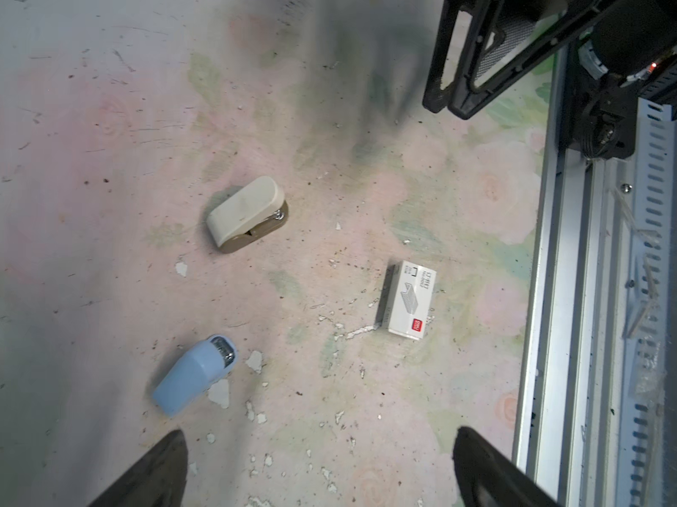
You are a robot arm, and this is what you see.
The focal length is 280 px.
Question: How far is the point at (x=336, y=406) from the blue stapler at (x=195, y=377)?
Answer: 11.2 centimeters.

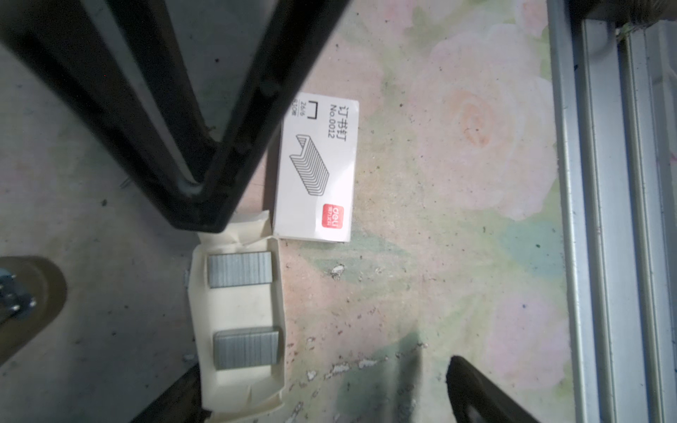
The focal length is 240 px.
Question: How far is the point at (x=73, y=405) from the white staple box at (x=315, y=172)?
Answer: 12.6 centimeters.

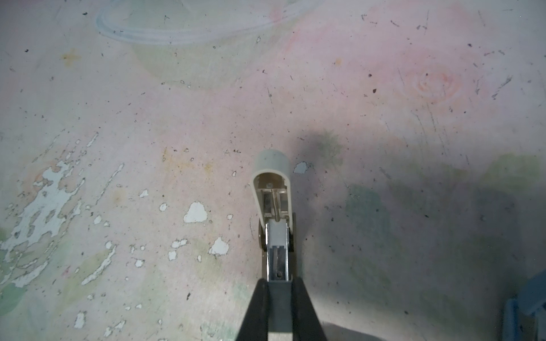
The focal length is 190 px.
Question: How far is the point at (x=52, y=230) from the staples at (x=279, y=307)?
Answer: 23.3 centimeters.

